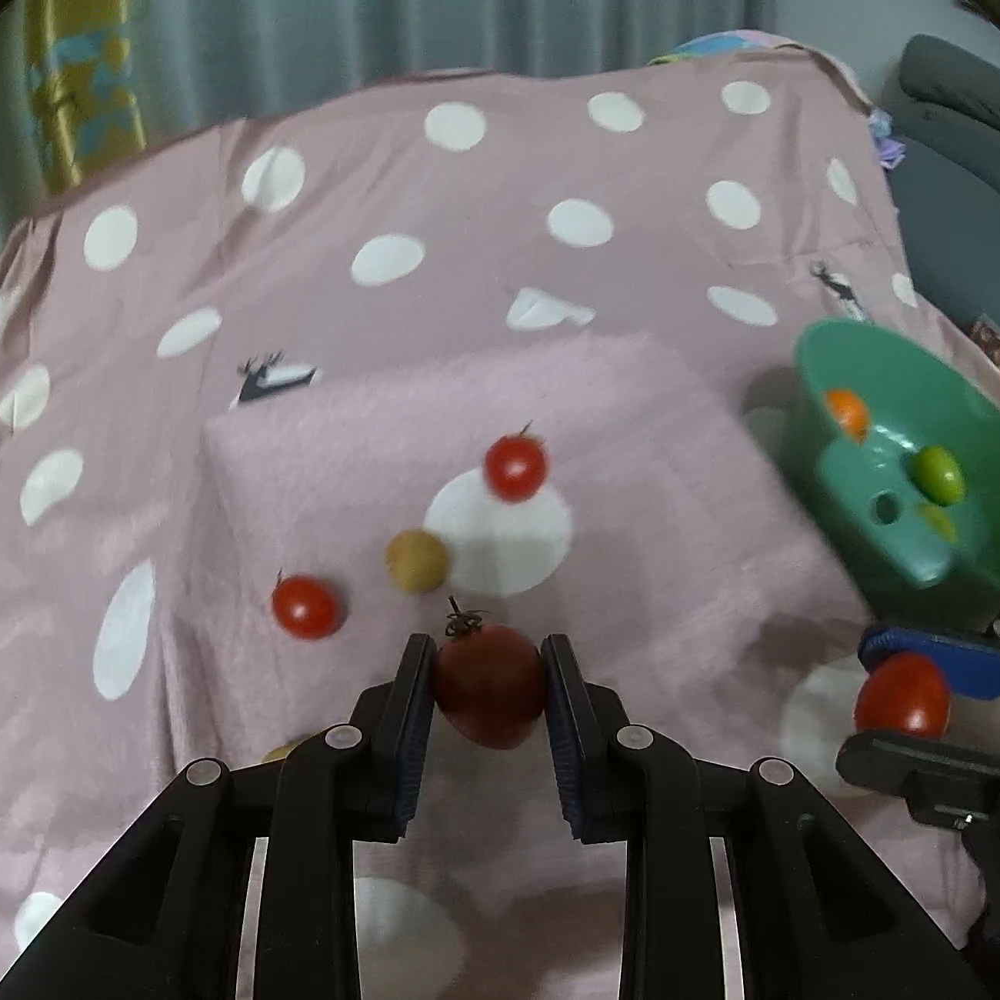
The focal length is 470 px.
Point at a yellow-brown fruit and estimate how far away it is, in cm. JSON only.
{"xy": [417, 559], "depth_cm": 18.9}
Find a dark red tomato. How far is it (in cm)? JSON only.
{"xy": [488, 684], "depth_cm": 10.2}
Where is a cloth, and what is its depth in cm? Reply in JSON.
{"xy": [417, 255], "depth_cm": 38.3}
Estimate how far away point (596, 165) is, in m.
0.410
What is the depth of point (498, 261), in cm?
38.2
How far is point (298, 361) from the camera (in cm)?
31.1
